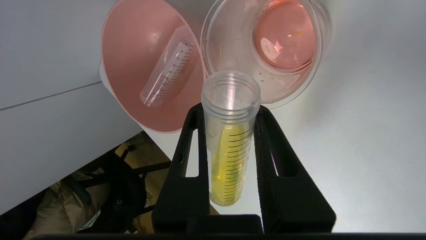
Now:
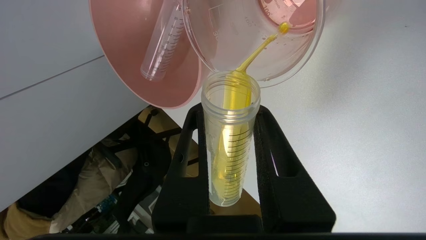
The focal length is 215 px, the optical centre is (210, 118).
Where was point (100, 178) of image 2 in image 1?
[63, 217]
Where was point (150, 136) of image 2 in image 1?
[126, 171]
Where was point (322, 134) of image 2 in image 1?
[309, 164]
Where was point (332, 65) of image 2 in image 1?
[316, 101]
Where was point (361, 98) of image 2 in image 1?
[342, 130]
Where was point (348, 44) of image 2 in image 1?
[329, 84]
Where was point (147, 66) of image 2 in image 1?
[147, 92]
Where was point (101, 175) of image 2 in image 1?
[65, 214]
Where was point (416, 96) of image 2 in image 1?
[386, 130]
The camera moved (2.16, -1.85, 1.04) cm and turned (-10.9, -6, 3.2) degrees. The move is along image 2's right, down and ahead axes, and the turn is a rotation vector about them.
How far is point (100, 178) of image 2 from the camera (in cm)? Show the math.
Match in image 1: (63, 217)
Lens distortion: small
Without the rotation = (63, 217) rotated by (10.9, 6, -3.2) degrees = (106, 173)
Shift in x = 106 - 100 = 6 px, too small to triangulate
Depth ≈ 102.7 cm
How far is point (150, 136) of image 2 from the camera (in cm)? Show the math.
Match in image 1: (126, 171)
Lens distortion: small
Without the rotation = (126, 171) rotated by (10.9, 6, -3.2) degrees = (155, 132)
Shift in x = 155 - 150 = 5 px, too small to triangulate
Depth ≈ 115.4 cm
